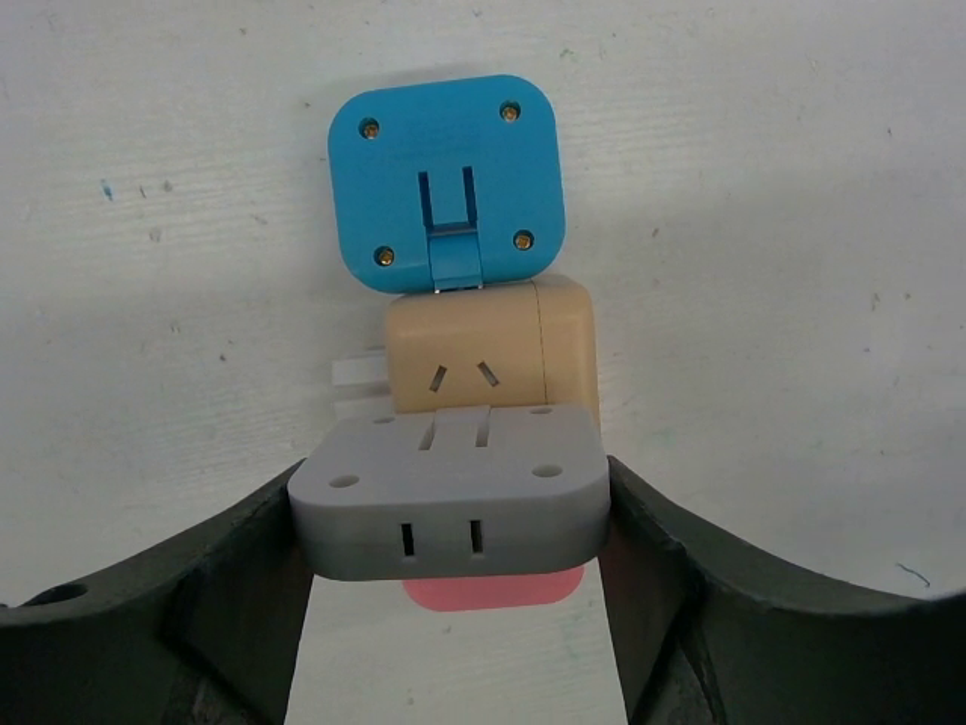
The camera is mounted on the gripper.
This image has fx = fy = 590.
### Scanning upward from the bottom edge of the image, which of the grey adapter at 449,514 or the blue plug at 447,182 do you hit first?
The grey adapter.

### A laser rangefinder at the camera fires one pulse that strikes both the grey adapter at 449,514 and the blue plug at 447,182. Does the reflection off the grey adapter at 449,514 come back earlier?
Yes.

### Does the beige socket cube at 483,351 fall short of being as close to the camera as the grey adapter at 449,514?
Yes.

